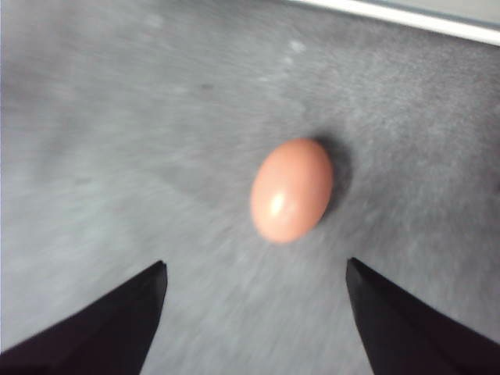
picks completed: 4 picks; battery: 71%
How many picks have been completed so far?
4 picks.
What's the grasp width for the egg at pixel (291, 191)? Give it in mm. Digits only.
44
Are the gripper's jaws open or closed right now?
The gripper is open, with a wide gap between its two dark fingers.
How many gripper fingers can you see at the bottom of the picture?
Two.
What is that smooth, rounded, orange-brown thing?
It looks like an egg.
